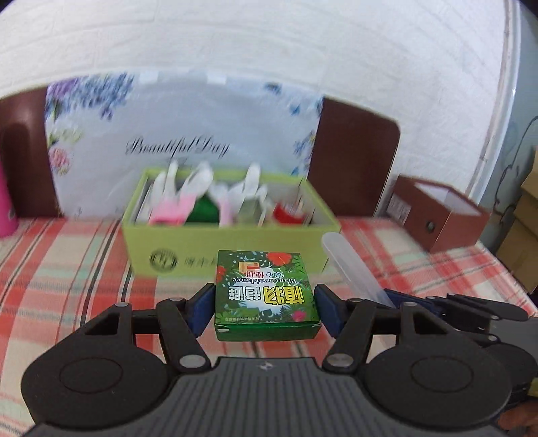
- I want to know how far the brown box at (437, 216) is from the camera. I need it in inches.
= 17.2
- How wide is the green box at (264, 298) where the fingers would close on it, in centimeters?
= 5.3
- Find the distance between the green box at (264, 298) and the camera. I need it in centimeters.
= 12.9
